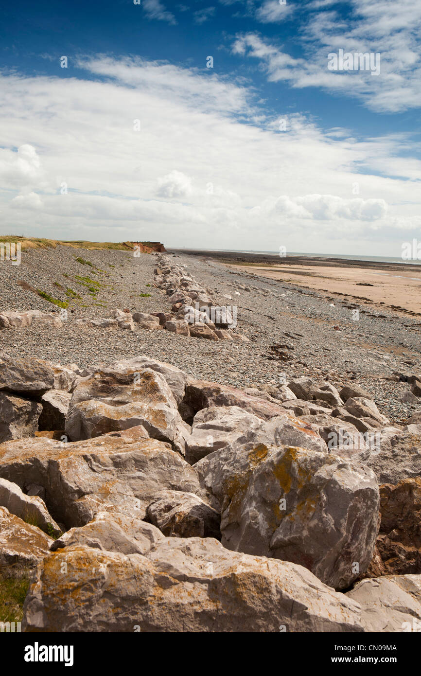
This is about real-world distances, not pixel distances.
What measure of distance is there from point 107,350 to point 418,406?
1340 cm

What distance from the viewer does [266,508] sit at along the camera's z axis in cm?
558

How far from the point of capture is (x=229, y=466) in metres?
6.62

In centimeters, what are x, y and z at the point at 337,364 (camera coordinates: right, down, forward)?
(702, 144, 2161)

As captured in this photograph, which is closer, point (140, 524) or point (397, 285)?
point (140, 524)

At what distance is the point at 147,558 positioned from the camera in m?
4.54

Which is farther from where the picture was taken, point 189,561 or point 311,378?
point 311,378

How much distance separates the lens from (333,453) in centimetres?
877

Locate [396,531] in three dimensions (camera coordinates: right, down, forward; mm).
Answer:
(2986, 3111, 6262)

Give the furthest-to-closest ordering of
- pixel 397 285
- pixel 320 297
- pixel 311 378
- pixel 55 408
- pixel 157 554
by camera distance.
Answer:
1. pixel 397 285
2. pixel 320 297
3. pixel 311 378
4. pixel 55 408
5. pixel 157 554

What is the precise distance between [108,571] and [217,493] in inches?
106

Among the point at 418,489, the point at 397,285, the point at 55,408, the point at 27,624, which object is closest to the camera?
the point at 27,624

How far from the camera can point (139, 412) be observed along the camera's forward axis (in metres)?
8.55

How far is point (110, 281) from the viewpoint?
44.0 meters

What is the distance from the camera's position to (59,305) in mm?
26000

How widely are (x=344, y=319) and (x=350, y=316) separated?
2.39 m

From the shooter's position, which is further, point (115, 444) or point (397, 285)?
point (397, 285)

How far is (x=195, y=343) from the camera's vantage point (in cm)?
2067

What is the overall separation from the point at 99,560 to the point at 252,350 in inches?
685

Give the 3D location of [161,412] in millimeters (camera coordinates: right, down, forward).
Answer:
(-1083, 1643, 8641)

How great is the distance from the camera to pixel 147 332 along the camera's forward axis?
2134 cm

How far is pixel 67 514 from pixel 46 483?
0.67 meters

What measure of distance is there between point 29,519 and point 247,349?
16.4m
